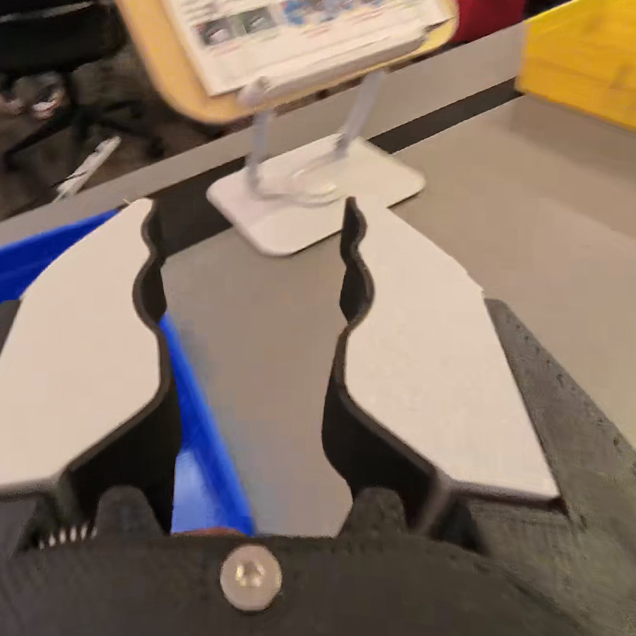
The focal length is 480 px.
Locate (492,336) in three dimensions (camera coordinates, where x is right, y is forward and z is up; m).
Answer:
(0.029, 0.088, -0.002)

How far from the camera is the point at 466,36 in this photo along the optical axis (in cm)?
263.6

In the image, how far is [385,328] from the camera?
88 millimetres

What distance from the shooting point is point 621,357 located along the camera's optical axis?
1.441 feet

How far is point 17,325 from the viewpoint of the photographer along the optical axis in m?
0.08

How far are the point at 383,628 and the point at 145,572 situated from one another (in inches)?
0.93

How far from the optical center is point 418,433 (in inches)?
2.86

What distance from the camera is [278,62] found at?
40.0cm

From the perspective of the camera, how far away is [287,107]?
213.8cm

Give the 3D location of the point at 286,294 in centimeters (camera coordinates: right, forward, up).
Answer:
(-3.3, 47.3, 2.7)

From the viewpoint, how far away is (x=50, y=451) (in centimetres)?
6.4

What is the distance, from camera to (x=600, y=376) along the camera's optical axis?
16.83 inches

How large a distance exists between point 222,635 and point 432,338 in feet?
0.17

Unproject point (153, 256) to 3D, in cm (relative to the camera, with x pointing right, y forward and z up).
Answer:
(-3.5, 9.7, 1.3)
